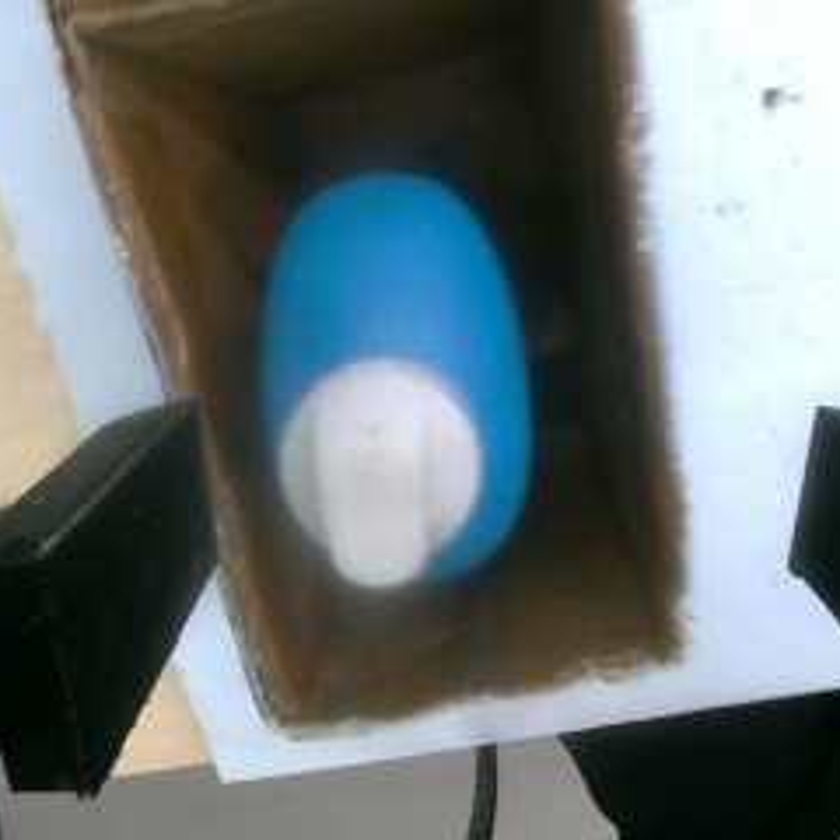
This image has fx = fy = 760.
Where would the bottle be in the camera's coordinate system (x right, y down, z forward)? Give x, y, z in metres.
[-0.006, -0.014, 0.131]
